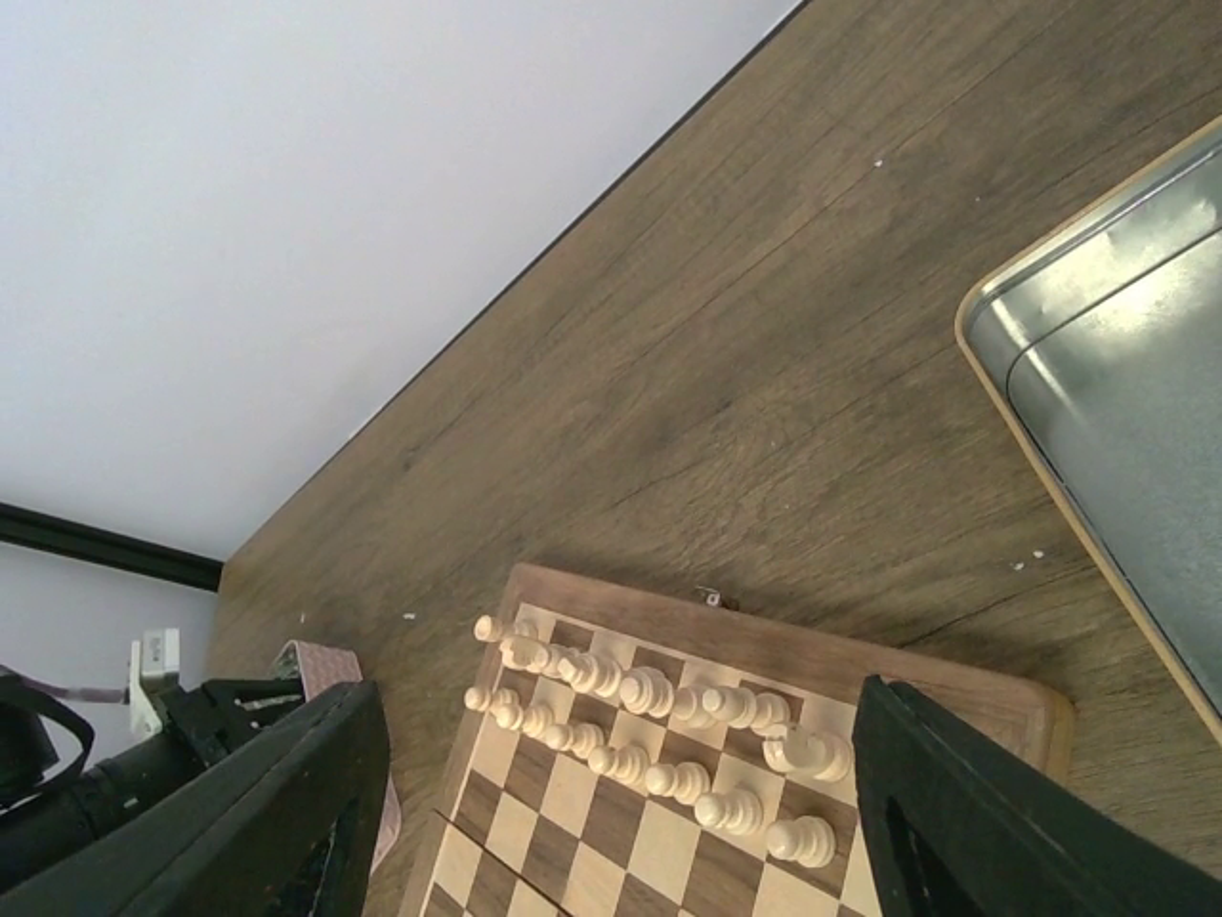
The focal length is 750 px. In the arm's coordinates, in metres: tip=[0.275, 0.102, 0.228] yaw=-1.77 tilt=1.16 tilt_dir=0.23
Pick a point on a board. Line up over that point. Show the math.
Board: at (537, 835)
Going straight down, the gripper lands at: (1105, 836)
Offset right in the picture ≈ -0.230 m
Offset up in the picture ≈ 0.010 m
Picture right, in the arm's axes = (cos(yaw), sin(yaw)) = (cos(-1.77), sin(-1.77)) = (-0.198, -0.980)
Picture up, in the arm's axes = (-sin(yaw), cos(yaw)) = (0.980, -0.198)
Move = offset right · picture right + offset up · picture up = -0.230 · (-0.198, -0.980) + 0.010 · (0.980, -0.198) = (0.055, 0.223) m
Target = tip + move = (0.275, 0.102) + (0.055, 0.223) = (0.330, 0.325) m
Distance to move = √(0.055² + 0.223²) = 0.230 m
Lined up to begin with (within 0.02 m)? 0.230 ≥ 0.02, so no
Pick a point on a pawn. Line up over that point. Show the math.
Pawn: at (804, 841)
Going straight down, the gripper lands at: (1105, 836)
Offset right in the picture ≈ -0.081 m
Offset up in the picture ≈ 0.000 m
Picture right, in the arm's axes = (cos(yaw), sin(yaw)) = (cos(-1.77), sin(-1.77)) = (-0.198, -0.980)
Picture up, in the arm's axes = (-sin(yaw), cos(yaw)) = (0.980, -0.198)
Move = offset right · picture right + offset up · picture up = -0.081 · (-0.198, -0.980) + 0.000 · (0.980, -0.198) = (0.016, 0.079) m
Target = tip + move = (0.275, 0.102) + (0.016, 0.079) = (0.291, 0.181) m
Distance to move = √(0.016² + 0.079²) = 0.081 m
Lined up to begin with (within 0.02 m)? 0.081 ≥ 0.02, so no
